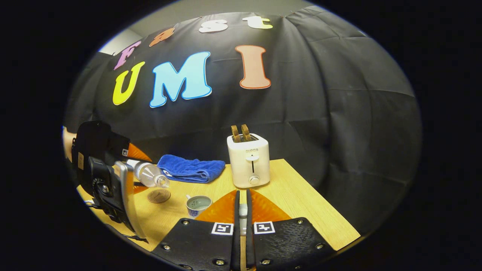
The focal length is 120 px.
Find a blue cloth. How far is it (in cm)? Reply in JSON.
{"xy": [194, 170], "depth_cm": 44.8}
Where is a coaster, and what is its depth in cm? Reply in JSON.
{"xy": [159, 195], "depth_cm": 28.6}
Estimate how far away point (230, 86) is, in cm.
51.2
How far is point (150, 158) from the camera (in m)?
0.543
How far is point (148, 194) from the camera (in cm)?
27.6
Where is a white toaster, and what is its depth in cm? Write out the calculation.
Position in the image: (248, 153)
Edge pixels: (230, 162), (269, 158)
Size in pixels = √((269 - 230)² + (162 - 158)²) = 39 px
True size ≈ 11.5 cm
Distance = focal length × true size / size in pixels = 120 × 11.5 / 39 = 35.4 cm
